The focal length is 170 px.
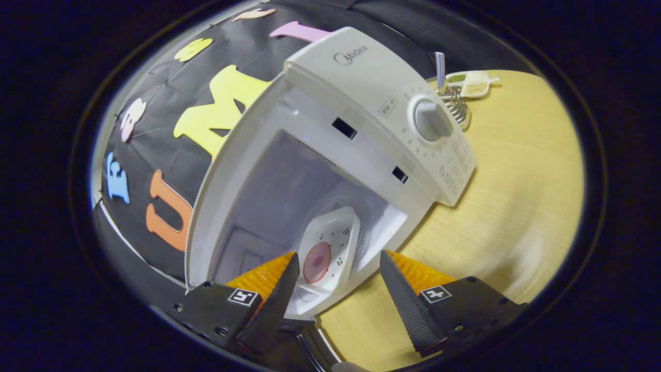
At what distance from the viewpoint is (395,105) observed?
0.10 metres

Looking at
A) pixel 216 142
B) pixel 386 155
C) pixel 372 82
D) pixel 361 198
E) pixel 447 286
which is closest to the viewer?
pixel 447 286

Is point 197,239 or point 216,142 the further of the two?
point 216,142

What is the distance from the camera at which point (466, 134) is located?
7.94 inches

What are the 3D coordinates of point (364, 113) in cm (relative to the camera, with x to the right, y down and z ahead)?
(2.2, -6.1, 10.3)

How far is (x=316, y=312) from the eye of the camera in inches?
7.90

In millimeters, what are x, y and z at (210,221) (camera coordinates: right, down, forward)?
(-107, 32, 114)

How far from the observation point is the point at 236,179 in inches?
4.40

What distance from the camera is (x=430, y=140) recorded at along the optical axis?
0.12 m

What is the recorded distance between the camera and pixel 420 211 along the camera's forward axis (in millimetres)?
190

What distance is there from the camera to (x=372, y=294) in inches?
7.27

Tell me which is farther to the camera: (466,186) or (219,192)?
(466,186)

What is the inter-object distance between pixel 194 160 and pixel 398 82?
1.757 ft

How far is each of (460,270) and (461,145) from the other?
160 mm

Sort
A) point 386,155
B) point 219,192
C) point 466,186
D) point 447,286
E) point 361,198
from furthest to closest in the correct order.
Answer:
point 361,198 > point 466,186 > point 386,155 > point 219,192 > point 447,286

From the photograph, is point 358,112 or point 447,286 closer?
point 447,286

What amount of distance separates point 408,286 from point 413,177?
12.5 cm

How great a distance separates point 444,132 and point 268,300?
0.613ft

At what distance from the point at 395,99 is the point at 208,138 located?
1.720 ft

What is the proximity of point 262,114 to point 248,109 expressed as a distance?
0.50 inches

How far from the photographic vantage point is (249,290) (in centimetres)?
7.4

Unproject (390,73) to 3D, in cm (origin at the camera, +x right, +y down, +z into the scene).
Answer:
(4.4, -9.9, 8.9)

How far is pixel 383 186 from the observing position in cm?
16.4
